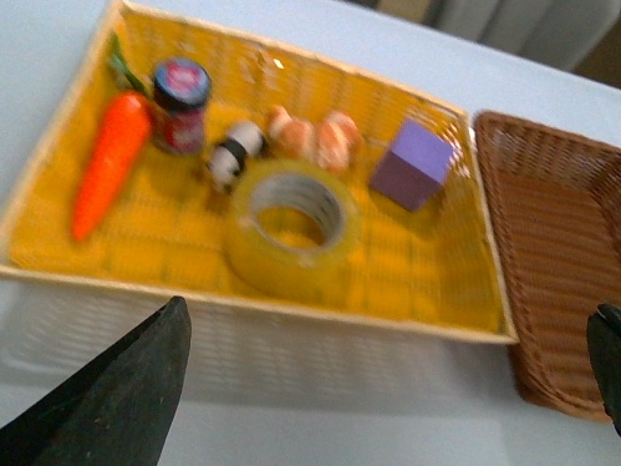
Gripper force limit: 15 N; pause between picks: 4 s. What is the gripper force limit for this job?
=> 15 N
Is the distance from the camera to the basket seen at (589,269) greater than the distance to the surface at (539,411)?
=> Yes
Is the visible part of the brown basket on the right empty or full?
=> The visible part of the brown basket is empty.
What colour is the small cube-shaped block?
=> The cube-shaped block is purple.
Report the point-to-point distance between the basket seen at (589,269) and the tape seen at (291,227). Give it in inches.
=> Approx. 13.4 in
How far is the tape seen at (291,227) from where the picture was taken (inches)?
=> Approx. 18.2 in
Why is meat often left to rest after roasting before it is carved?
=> Resting helps the meat keep its juices when it is carved.
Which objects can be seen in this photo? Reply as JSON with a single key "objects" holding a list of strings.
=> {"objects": ["toy carrot", "small jar or can", "black and white toy figure", "orange and white toy", "roll of tape", "purple block", "yellow-lined container", "brown basket", "black gripper fingers"]}
